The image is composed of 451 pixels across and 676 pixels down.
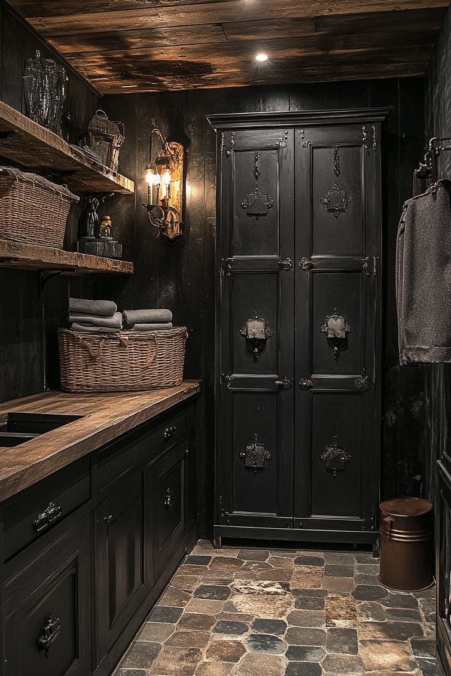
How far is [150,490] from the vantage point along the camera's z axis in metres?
2.93

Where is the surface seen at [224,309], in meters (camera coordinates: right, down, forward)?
(-0.01, -0.16, 3.75)

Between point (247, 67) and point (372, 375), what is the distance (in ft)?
6.02

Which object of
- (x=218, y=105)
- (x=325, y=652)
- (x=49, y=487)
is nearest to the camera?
(x=49, y=487)

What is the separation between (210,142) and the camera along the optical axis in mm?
3938

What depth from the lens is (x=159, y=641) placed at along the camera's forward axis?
272 cm

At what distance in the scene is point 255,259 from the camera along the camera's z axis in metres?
3.70

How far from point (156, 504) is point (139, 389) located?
632 mm

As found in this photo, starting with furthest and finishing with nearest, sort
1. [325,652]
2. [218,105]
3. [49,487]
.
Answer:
1. [218,105]
2. [325,652]
3. [49,487]

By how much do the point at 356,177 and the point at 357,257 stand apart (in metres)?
0.45

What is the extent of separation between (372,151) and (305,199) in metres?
0.45

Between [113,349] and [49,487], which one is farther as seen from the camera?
[113,349]

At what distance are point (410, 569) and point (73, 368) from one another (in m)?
1.93

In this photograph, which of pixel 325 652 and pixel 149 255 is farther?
pixel 149 255

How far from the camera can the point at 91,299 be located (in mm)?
4043

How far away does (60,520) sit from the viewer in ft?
6.62

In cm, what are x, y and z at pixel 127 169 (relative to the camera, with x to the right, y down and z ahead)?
(-61, -105, 406)

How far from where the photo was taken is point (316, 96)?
3.82 m

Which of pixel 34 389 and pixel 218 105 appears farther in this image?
pixel 218 105

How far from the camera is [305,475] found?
3.71m

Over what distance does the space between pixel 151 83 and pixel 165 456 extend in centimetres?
218

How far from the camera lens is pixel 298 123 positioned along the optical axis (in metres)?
3.63

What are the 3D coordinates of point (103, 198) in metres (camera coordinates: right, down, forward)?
(-0.71, -0.82, 3.83)
